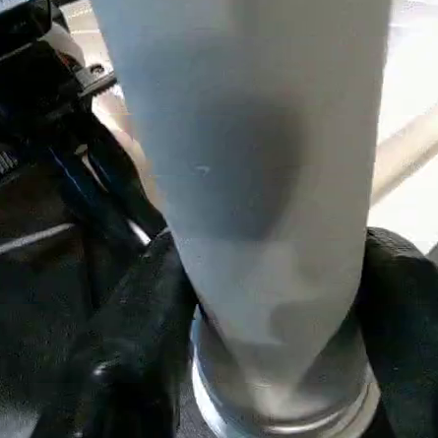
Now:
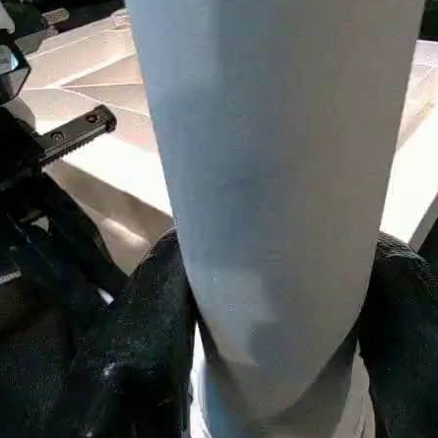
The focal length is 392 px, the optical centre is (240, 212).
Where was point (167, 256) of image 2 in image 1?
on the gripper
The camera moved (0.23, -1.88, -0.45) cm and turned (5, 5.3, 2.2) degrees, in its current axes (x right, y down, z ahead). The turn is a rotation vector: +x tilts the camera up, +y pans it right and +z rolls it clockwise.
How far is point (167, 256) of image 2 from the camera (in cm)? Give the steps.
In image 1: it moves with the camera, so can't triangulate
Estimated depth ≈ 8.5 cm
